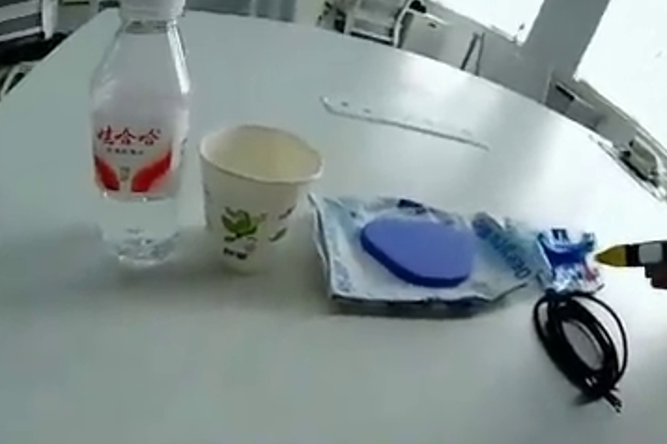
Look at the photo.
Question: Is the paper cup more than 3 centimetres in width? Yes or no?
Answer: yes

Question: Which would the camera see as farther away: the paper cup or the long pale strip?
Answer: long pale strip

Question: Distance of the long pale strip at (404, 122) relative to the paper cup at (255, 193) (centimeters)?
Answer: 41.5

